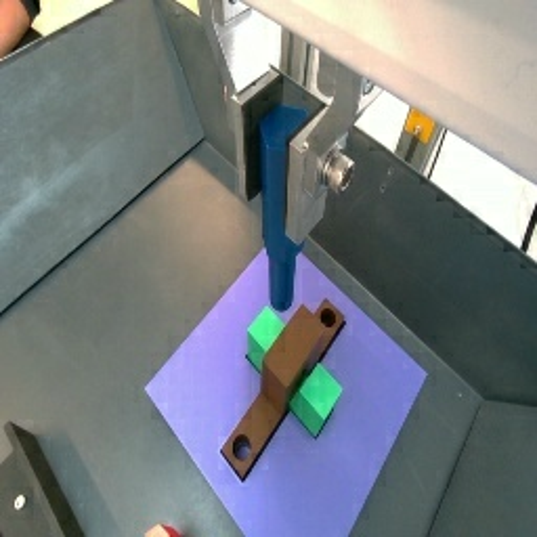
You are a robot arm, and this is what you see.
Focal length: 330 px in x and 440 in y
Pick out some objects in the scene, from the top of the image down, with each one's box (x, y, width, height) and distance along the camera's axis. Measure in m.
purple square sheet: [147, 252, 279, 285], 0.329 m
brown bracket: [220, 300, 124, 180], 0.308 m
green block: [248, 306, 37, 65], 0.338 m
green block: [289, 363, 53, 73], 0.312 m

